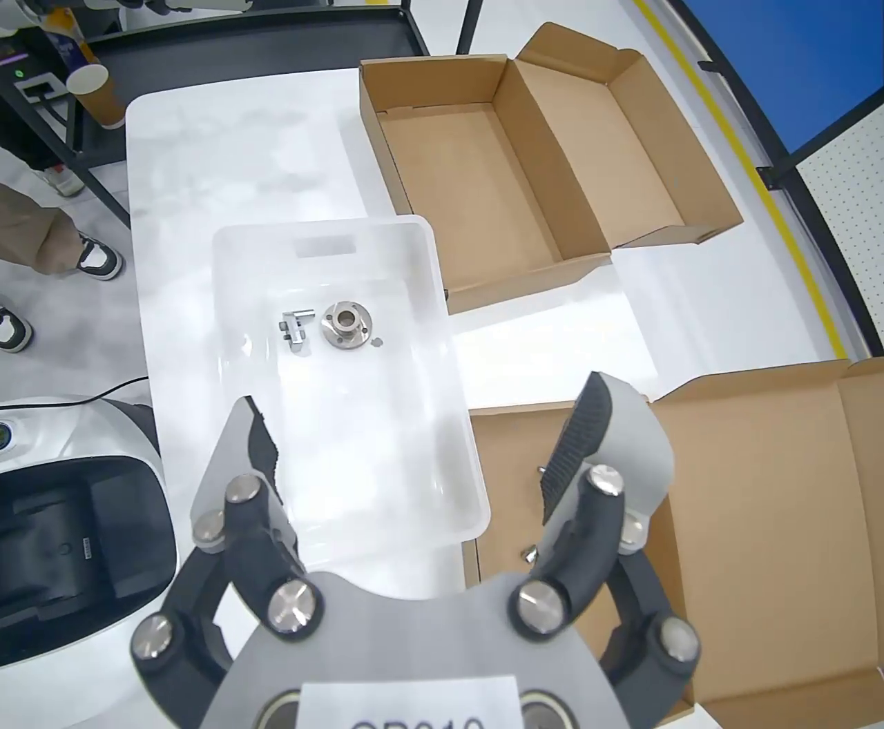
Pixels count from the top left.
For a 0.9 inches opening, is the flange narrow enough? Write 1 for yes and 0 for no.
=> 0
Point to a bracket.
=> (293, 329)
